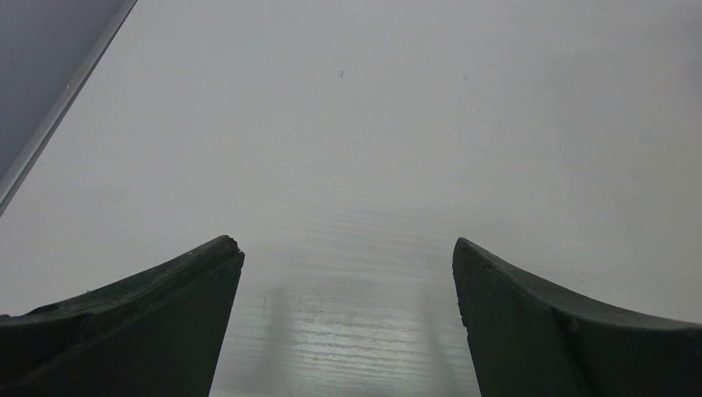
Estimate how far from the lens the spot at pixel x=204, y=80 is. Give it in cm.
roughly 26.4 centimetres
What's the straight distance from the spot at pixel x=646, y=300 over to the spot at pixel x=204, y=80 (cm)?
roughly 30.8 centimetres
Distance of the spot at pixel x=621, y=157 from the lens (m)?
roughly 0.223 metres
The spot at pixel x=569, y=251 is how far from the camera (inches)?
roughly 7.7 inches
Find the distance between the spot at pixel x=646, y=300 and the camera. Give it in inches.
roughly 7.2 inches
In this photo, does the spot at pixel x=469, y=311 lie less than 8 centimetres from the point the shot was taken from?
no
